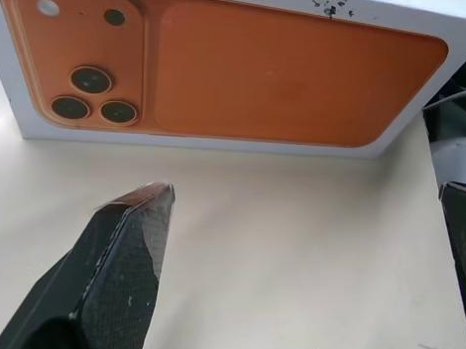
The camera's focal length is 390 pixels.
- Work out how long the phone located at column 122, row 57 is. (in inches)
= 6.3
- Compute the depth of the phone located at column 122, row 57 in camera coordinates. (in inches)
= 5.4
